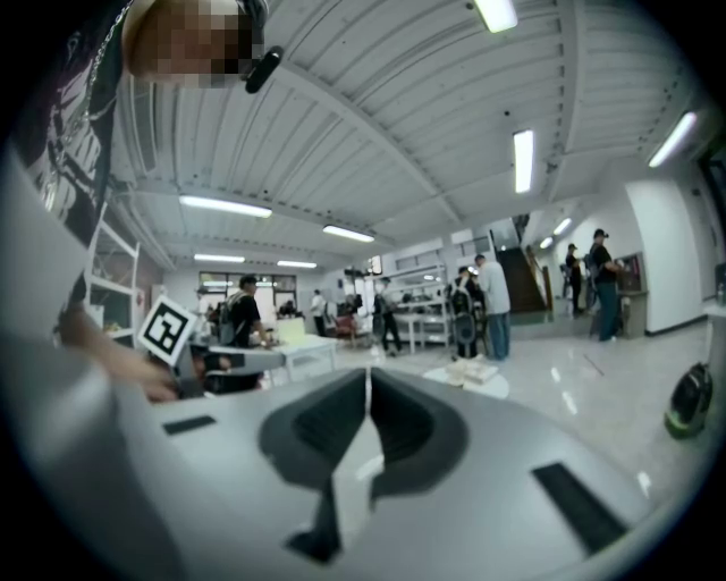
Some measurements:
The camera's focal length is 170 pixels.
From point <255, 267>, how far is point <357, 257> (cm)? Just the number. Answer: 333.6
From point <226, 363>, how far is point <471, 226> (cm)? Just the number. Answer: 448.5
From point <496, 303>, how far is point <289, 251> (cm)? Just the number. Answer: 498.3
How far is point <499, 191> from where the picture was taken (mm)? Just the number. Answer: 2475
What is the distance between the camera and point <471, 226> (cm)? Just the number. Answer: 350.7
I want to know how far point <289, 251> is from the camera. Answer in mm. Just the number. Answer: 4597
